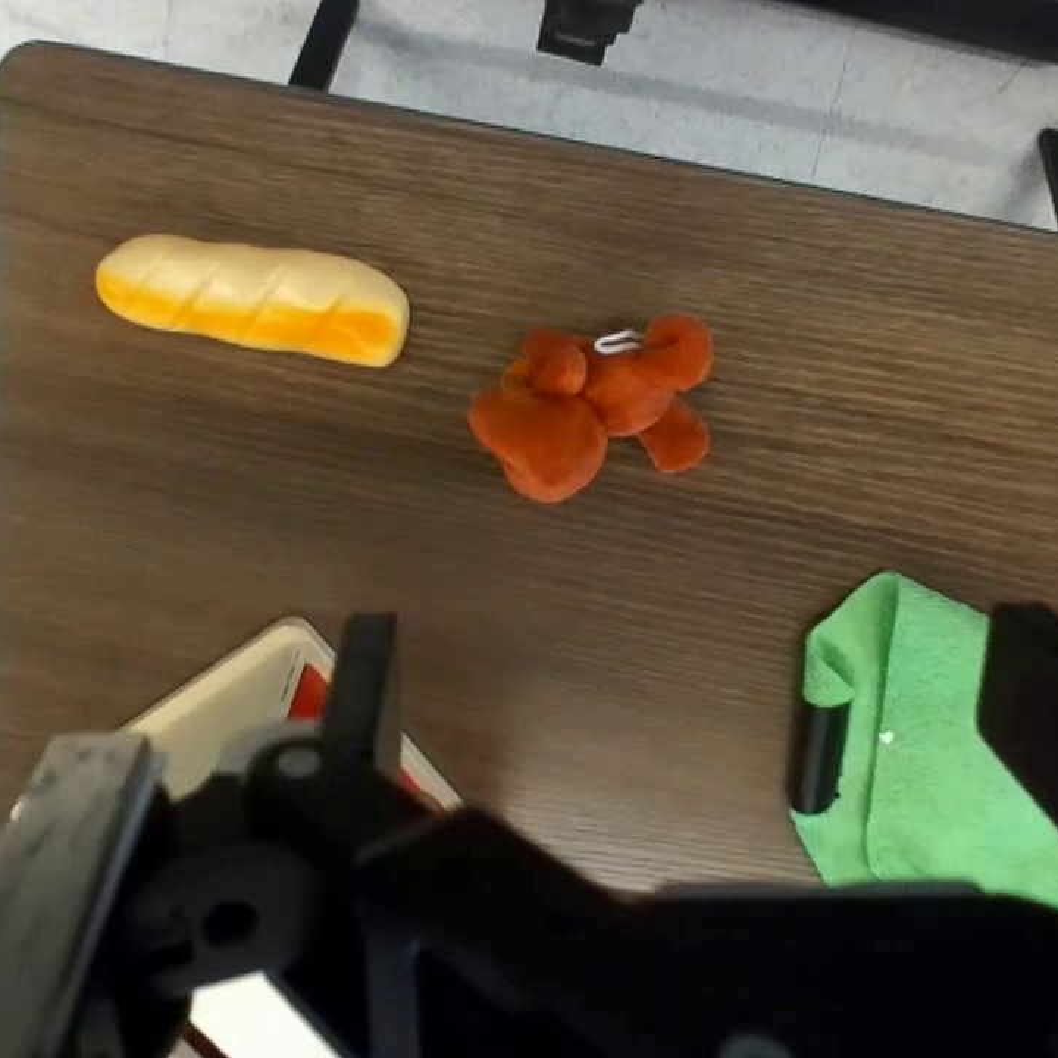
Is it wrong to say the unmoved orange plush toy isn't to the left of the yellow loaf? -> No
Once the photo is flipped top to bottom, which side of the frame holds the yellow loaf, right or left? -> Left
